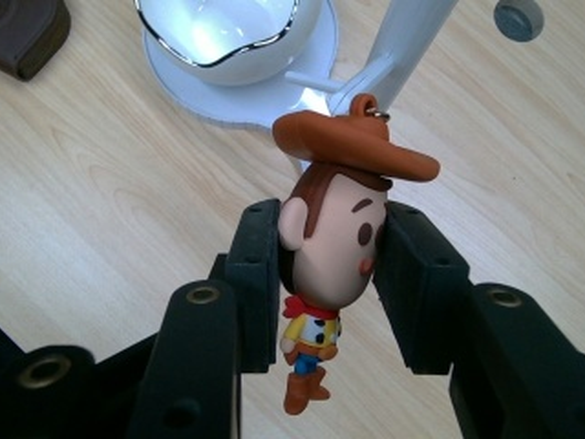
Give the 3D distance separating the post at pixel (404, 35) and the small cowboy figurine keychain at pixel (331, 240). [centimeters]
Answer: roughly 9.9 centimetres
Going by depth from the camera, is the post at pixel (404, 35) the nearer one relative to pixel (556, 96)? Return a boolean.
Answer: true
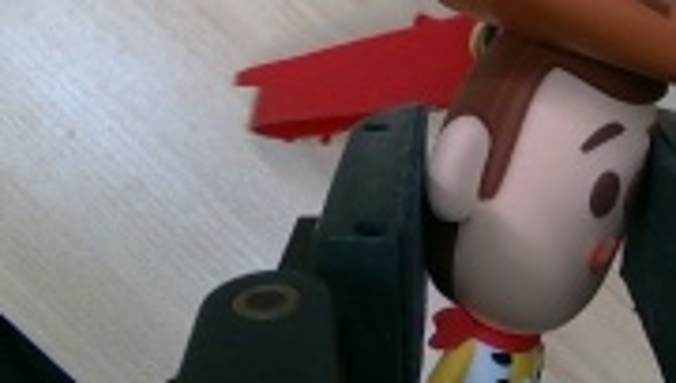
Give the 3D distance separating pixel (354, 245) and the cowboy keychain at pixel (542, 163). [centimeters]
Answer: roughly 2.5 centimetres
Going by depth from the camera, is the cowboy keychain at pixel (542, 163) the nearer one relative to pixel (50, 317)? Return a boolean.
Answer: true
